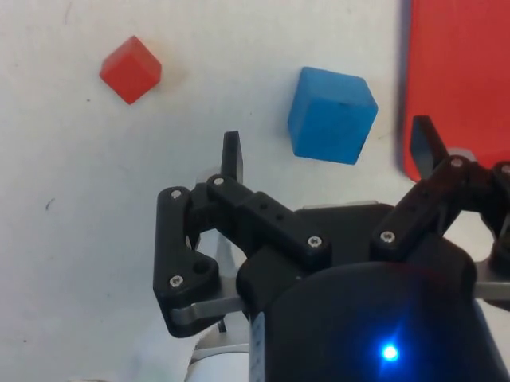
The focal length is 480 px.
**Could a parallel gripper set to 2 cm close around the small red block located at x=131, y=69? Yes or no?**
No.

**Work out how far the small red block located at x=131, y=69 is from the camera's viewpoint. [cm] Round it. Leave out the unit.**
33

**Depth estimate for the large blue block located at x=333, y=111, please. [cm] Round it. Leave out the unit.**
33

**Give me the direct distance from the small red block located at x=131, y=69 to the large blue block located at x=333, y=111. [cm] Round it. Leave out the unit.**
14

